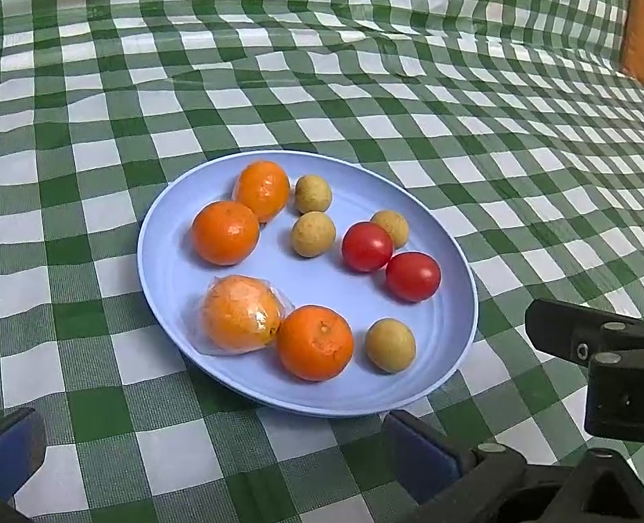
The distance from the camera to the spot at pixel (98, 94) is 0.405 m.
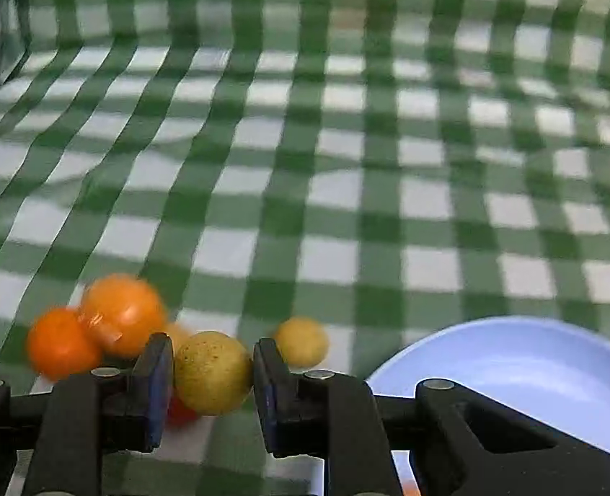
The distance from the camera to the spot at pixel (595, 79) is 0.486 m.
